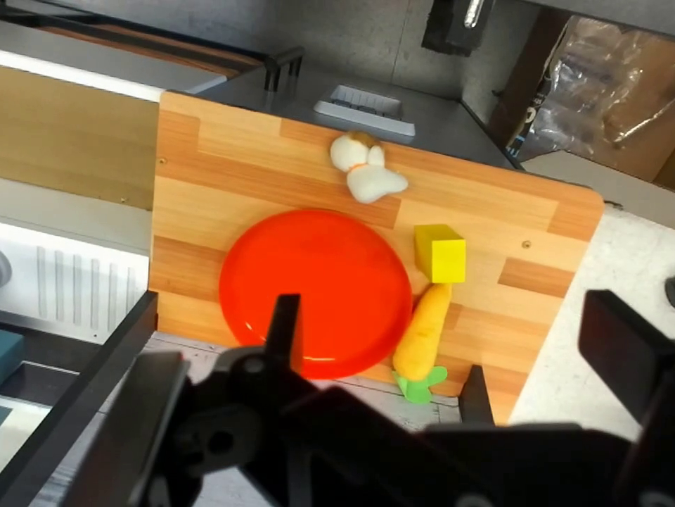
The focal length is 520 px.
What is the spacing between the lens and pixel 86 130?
0.554 meters

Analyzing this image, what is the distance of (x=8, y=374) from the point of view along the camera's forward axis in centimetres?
48.7

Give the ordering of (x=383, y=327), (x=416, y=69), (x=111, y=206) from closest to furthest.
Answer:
1. (x=383, y=327)
2. (x=111, y=206)
3. (x=416, y=69)

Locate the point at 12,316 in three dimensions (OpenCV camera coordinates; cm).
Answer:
(-33.8, 6.6, 55.2)

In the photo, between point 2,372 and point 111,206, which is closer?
point 2,372

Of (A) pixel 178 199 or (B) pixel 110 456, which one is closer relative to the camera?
(B) pixel 110 456

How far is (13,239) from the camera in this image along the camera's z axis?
51.6cm

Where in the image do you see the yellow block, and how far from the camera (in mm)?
[447,258], 434 mm

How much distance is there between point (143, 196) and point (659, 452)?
0.574 meters

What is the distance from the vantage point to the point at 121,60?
21.31 inches

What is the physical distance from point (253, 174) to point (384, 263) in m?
0.144

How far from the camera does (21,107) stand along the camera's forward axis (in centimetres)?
55.1

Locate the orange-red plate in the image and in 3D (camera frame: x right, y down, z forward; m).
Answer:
(321, 274), at (-0.015, 0.021, 0.496)

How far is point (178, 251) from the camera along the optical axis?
0.502 metres

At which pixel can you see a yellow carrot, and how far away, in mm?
(426,332), 487 mm

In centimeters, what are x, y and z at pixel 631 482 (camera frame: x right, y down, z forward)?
(4.2, 3.3, 7.2)

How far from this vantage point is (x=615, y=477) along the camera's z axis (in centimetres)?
7.7

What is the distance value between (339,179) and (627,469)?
1.298 feet

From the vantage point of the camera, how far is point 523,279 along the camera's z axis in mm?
478

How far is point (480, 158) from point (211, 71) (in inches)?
12.93
